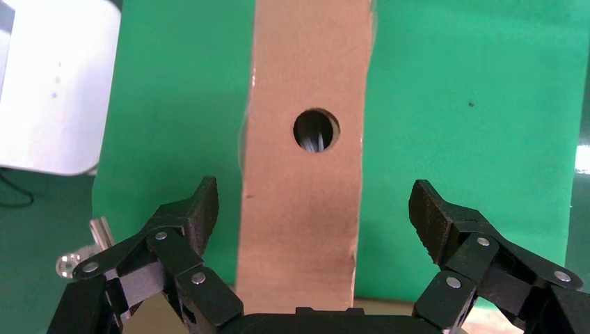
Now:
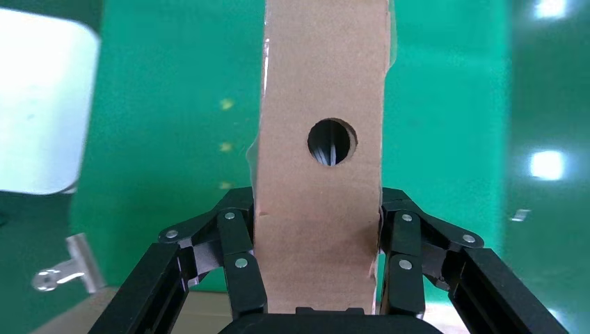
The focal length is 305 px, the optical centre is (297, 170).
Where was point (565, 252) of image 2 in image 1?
out of view
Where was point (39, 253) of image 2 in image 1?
[64, 237]
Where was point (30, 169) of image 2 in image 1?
[54, 150]
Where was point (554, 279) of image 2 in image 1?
out of view
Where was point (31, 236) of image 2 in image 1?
[56, 219]
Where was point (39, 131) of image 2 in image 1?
[62, 109]
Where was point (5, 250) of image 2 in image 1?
[31, 232]
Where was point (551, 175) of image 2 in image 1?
out of view
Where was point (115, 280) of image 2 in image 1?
hidden
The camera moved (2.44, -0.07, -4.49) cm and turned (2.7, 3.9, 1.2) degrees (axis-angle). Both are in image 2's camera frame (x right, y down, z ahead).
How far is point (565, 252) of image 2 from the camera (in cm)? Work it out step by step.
In image 1: out of view, so can't triangulate
Depth by eye ~ 47.1 cm
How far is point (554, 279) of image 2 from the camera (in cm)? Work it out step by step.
In image 1: out of view, so can't triangulate
Depth by eye ~ 46.8 cm
